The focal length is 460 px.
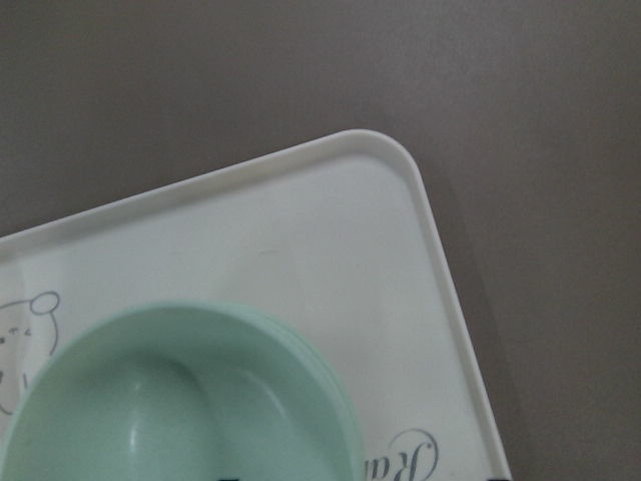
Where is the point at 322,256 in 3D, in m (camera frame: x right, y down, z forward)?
(0.000, 0.009, 0.253)

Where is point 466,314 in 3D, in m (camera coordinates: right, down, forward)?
(0.075, 0.039, 0.241)

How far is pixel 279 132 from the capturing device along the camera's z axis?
26.6 cm

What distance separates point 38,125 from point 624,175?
0.34 m

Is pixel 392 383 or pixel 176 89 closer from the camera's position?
pixel 392 383

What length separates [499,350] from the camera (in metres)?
0.24

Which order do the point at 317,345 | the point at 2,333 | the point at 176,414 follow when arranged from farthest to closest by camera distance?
the point at 2,333 → the point at 317,345 → the point at 176,414

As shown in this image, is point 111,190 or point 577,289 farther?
point 111,190

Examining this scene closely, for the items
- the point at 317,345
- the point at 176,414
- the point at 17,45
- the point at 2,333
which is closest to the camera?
the point at 176,414

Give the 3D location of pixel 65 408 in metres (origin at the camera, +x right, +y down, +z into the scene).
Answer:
(-0.112, 0.074, 0.201)

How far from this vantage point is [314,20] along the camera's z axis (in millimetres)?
271

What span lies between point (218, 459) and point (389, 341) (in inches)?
3.99

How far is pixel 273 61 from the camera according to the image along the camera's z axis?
271mm

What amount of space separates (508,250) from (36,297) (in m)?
0.27

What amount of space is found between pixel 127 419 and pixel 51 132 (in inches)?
7.15

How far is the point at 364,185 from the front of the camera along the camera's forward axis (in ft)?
0.83

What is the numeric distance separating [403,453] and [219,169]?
0.18 meters

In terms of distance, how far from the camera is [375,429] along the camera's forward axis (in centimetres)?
23.8

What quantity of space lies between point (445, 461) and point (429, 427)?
0.02 meters

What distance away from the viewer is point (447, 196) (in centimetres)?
24.9

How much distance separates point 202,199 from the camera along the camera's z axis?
0.27 meters

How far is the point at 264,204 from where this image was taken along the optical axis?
0.26m

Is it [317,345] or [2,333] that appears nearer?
[317,345]
